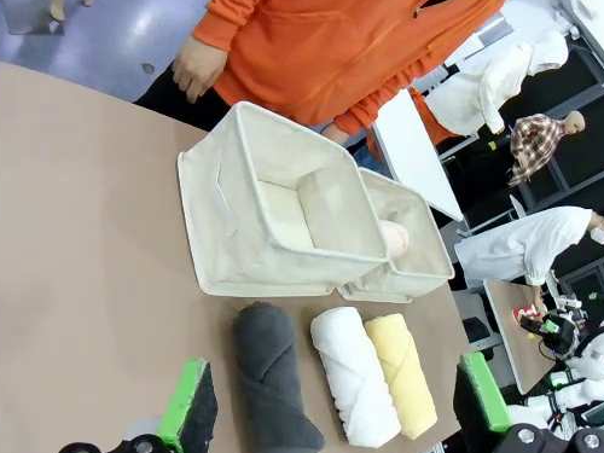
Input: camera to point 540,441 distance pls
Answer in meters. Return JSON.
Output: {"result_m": 0.09}
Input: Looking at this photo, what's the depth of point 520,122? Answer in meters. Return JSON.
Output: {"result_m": 3.00}
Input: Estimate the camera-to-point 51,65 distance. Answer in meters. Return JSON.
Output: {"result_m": 1.61}
